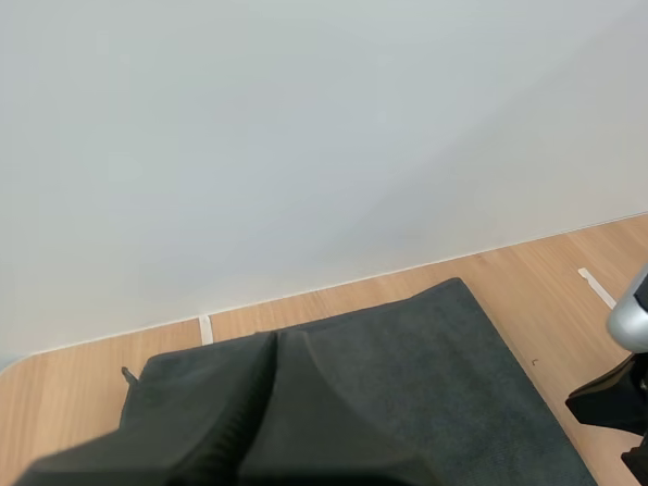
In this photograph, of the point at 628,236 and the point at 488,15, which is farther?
the point at 628,236

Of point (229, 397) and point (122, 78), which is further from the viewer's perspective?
point (122, 78)

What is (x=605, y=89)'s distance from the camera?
14.85 inches

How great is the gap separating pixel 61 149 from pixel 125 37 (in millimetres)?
92

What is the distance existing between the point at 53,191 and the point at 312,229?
215mm

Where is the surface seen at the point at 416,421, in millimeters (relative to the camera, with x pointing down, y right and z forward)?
(163, 85, 384)

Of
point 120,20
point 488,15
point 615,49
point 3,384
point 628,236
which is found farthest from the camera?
point 628,236

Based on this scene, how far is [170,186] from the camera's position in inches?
12.88

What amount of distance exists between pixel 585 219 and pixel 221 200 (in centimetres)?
46.1

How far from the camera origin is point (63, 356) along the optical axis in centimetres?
43.2

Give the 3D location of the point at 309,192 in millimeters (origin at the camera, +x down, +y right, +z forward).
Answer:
(-44, -13, 373)

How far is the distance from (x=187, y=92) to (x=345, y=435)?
264 millimetres

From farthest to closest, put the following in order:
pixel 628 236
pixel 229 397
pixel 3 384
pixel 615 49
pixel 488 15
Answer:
pixel 628 236 → pixel 3 384 → pixel 615 49 → pixel 488 15 → pixel 229 397

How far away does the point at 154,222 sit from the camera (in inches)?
13.77

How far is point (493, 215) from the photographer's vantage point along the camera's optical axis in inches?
18.79

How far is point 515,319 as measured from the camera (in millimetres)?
463

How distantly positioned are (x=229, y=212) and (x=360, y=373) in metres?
0.20

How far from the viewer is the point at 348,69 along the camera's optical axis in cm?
29.4

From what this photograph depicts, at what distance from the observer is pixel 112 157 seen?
29.4 cm

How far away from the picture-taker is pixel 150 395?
398 mm

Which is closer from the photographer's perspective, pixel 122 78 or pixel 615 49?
pixel 122 78

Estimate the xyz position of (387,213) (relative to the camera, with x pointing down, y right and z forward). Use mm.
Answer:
(-29, 64, 424)

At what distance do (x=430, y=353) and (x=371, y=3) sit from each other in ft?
1.05
